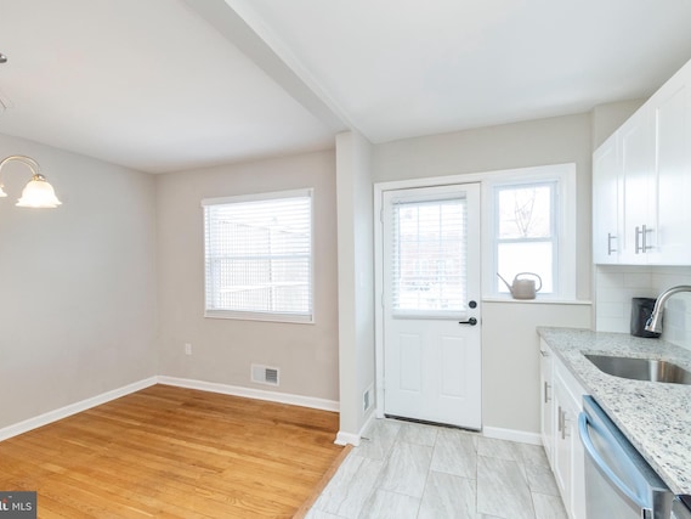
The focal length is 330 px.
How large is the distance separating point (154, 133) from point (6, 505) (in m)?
2.72

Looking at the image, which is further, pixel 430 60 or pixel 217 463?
pixel 217 463

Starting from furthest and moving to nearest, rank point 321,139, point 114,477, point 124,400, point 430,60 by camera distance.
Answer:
point 124,400
point 321,139
point 114,477
point 430,60

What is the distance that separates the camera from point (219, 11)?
1.33 m

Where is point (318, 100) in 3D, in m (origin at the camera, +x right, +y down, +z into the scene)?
(-0.17, -1.01, 2.11)

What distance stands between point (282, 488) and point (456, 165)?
8.92 ft

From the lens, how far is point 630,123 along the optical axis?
1798 millimetres

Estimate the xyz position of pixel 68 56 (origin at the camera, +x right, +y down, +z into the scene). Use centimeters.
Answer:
(-150, -110, 178)

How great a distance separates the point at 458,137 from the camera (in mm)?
2800

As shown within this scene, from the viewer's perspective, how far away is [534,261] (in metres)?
2.66

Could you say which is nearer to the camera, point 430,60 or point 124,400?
point 430,60

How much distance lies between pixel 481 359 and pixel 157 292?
12.4ft

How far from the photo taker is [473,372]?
2.77 metres

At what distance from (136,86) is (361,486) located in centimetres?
292

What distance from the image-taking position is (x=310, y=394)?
3.42 metres

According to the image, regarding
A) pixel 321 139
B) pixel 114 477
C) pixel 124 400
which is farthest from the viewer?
pixel 124 400

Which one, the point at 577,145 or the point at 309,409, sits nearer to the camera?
the point at 577,145

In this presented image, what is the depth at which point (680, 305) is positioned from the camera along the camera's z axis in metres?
1.95

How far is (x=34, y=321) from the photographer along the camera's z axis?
9.85 ft

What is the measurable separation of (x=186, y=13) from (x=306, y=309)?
2.58m

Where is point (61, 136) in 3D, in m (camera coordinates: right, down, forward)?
(-2.50, -1.08, 2.88)

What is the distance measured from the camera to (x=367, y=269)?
294cm

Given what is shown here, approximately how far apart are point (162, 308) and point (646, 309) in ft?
15.3
